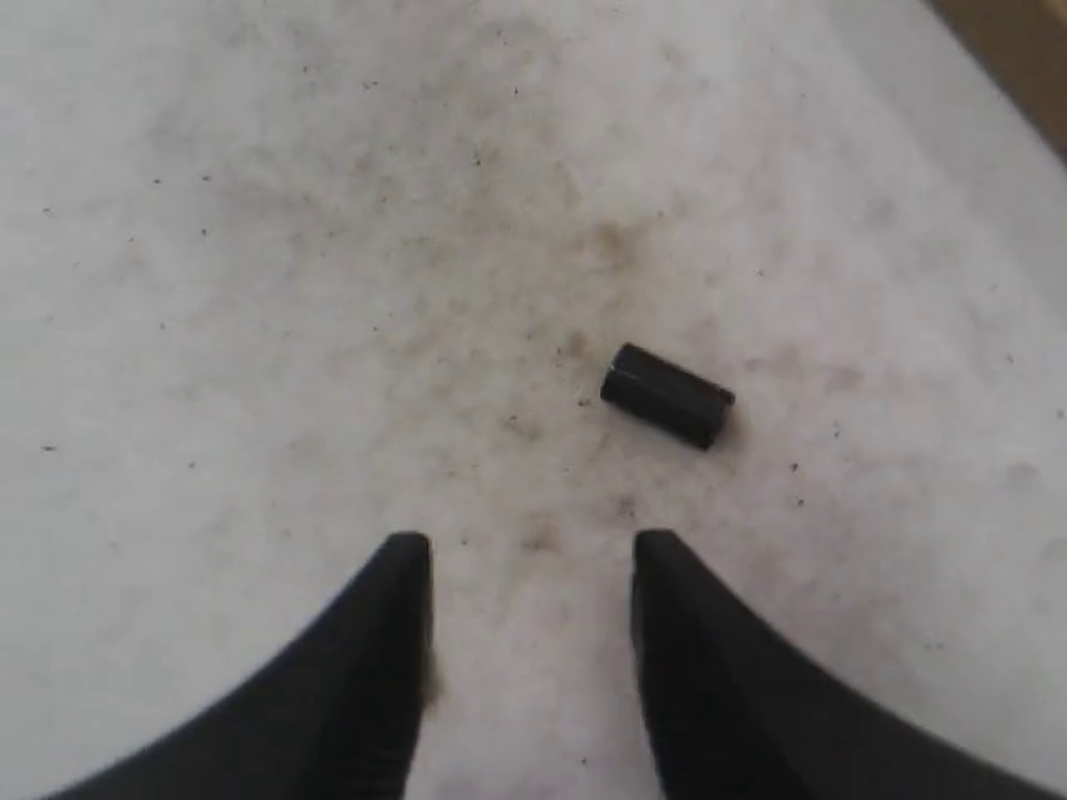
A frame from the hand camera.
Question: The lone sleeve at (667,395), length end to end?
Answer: approx. 3.4 centimetres

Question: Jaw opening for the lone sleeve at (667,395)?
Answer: approx. 1.7 centimetres

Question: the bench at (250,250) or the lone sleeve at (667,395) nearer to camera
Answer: the lone sleeve

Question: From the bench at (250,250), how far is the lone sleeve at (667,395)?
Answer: approx. 13.1 centimetres

